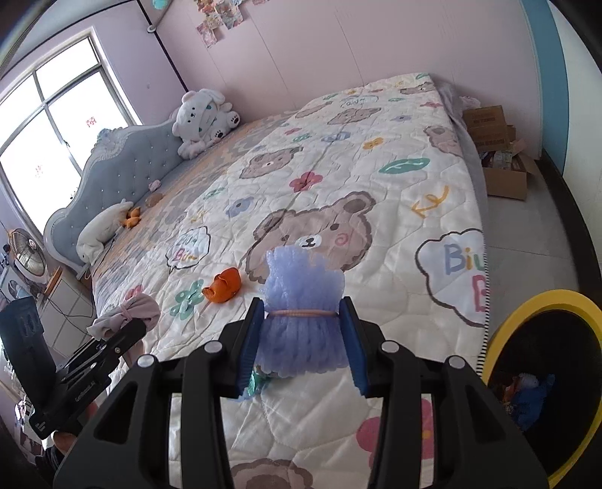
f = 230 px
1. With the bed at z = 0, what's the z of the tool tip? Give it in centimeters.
12.3
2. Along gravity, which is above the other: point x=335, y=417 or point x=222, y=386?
point x=222, y=386
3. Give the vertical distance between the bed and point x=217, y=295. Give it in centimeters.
1.8
